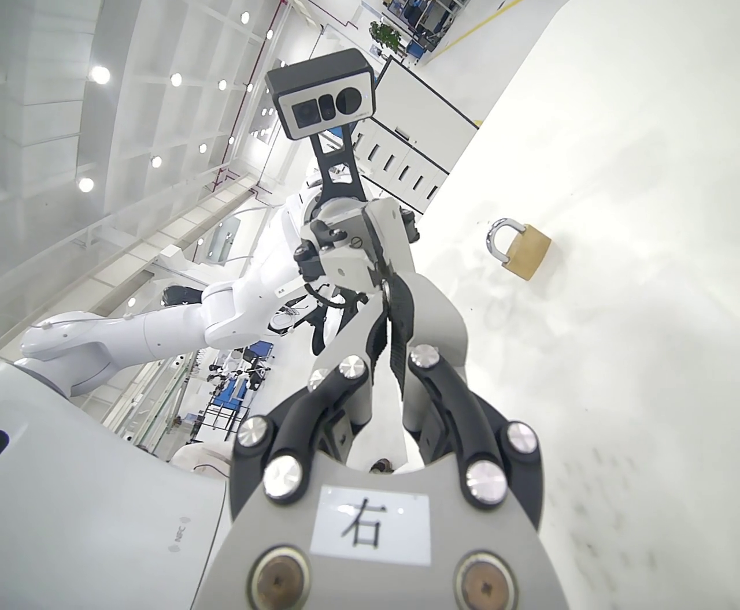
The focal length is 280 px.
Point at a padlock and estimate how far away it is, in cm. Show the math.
Location: (526, 252)
Opposite edges: (502, 265), (529, 224)
Size in pixels = sqrt((529 - 502)**2 + (265 - 224)**2) = 49 px
Real size ~ 4.3 cm
Distance from the camera = focal length * real size / size in pixels = 280 * 4.3 / 49 = 24.6 cm
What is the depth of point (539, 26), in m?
2.027
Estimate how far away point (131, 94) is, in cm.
314.2
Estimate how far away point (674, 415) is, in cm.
13.4
